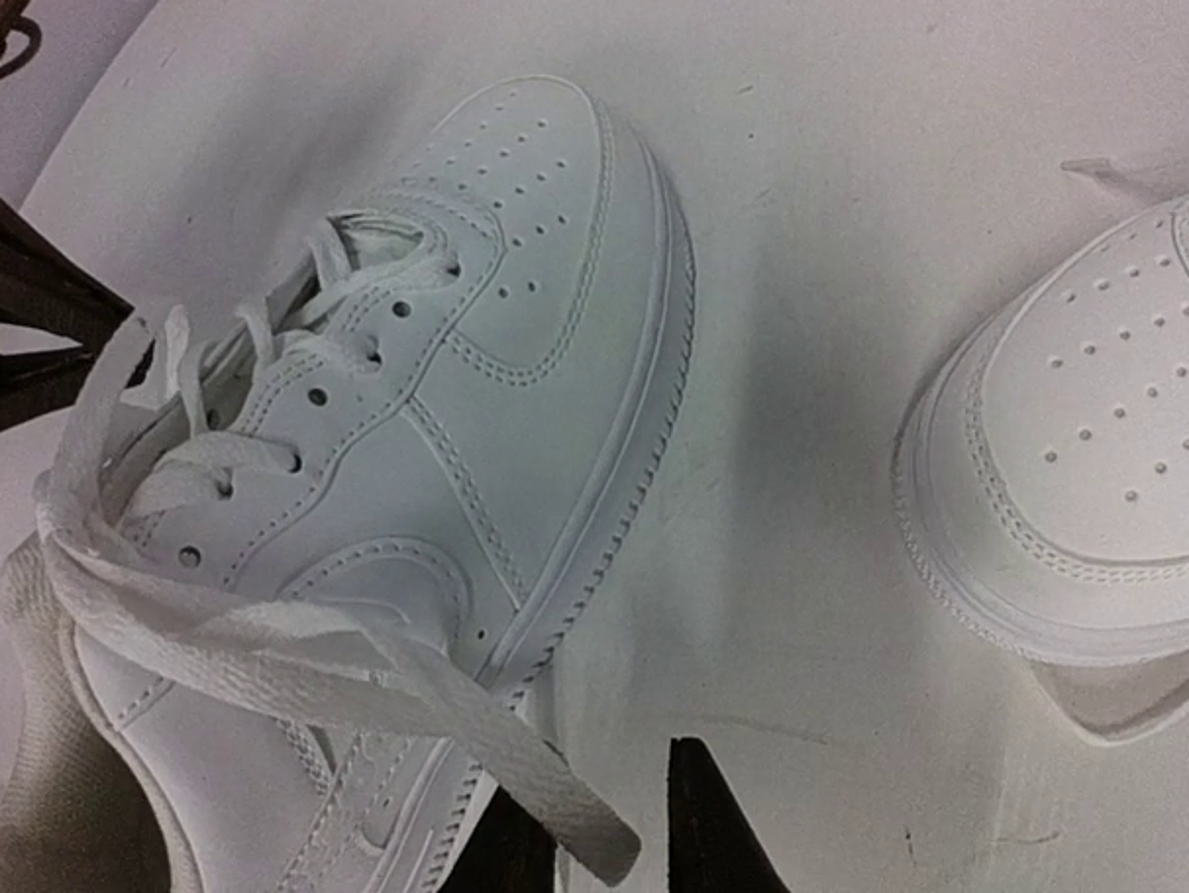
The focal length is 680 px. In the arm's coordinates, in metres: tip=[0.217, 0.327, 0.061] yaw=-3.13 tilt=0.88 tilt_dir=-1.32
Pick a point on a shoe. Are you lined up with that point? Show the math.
Shoe: at (320, 577)
Where the gripper would land, going straight down: (629, 761)
Offset right in the picture: about -0.052 m
Offset up in the picture: about 0.028 m
Picture right, in the arm's axes = (cos(yaw), sin(yaw)) = (cos(-3.13), sin(-3.13)) = (-1.000, -0.012)
Picture up, in the arm's axes = (-sin(yaw), cos(yaw)) = (0.012, -1.000)
Move = offset right * picture right + offset up * picture up = -0.052 * (-1.000, -0.012) + 0.028 * (0.012, -1.000) = (0.052, -0.027) m
Goal = tip + move = (0.217, 0.327) + (0.052, -0.027) = (0.269, 0.300) m
Distance to move = sqrt(0.052^2 + (-0.027)^2) = 0.059 m
Lined up (within 0.02 m)? 0.059 >= 0.02, so no
